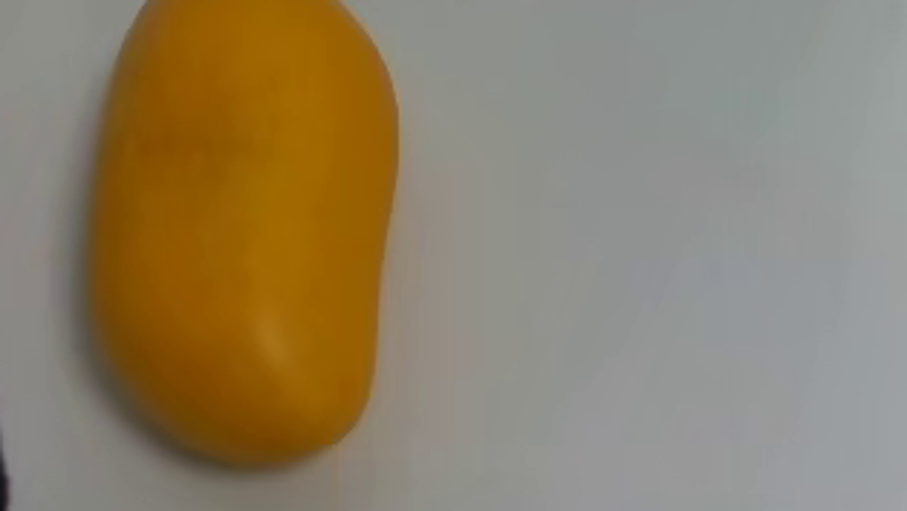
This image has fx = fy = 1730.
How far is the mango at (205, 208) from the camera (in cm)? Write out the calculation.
Actual size ~ 6.5 cm
Opposite edges: (91, 194), (389, 231)
Size in pixels = sqrt((389 - 91)**2 + (231 - 194)**2) = 300 px
Depth = focal length * actual size / size in pixels = 1730 * 6.5 / 300 = 37.5 cm
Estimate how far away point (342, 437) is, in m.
0.366
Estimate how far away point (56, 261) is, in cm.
41.1
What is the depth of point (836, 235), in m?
0.424
